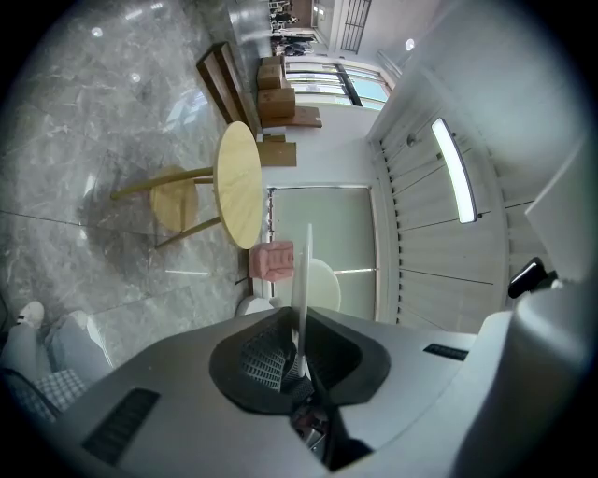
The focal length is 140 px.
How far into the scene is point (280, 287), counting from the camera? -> 2.569 metres.
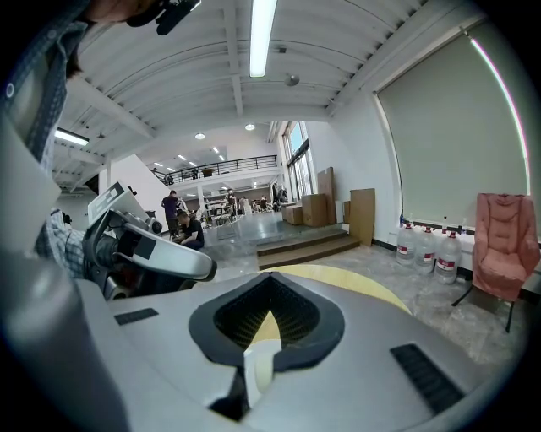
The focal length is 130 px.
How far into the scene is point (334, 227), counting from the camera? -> 2.500 metres.
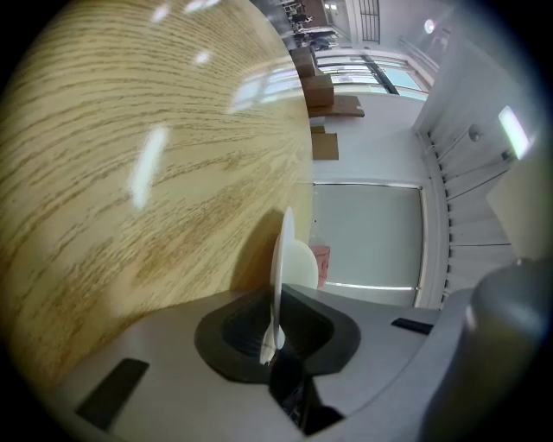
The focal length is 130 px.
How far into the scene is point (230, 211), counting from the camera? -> 0.073 metres.
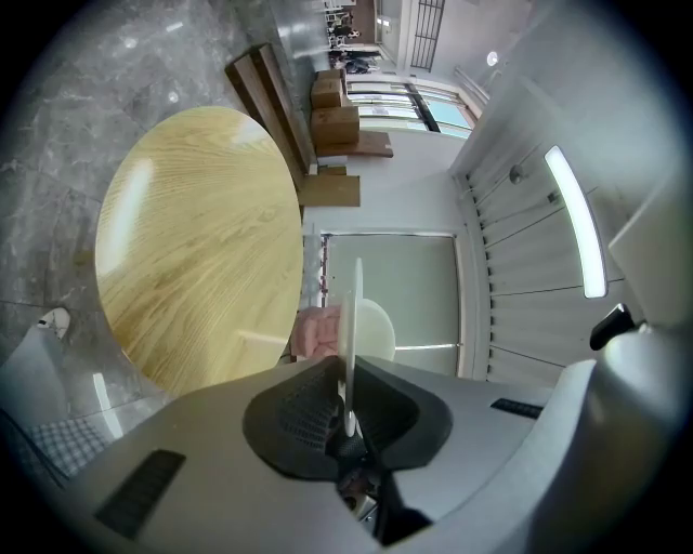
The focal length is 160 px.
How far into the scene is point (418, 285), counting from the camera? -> 2.239 metres.
